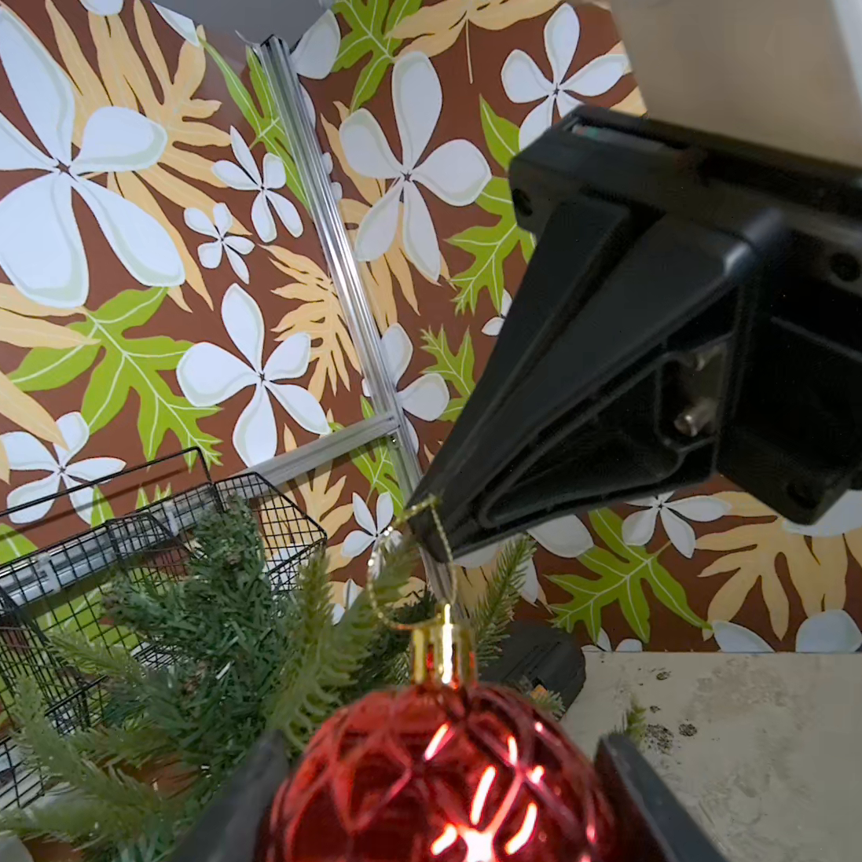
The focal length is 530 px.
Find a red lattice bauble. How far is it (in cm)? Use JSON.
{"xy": [439, 830], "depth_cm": 6.2}
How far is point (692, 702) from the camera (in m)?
0.610
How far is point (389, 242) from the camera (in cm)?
81.3
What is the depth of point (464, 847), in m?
0.061
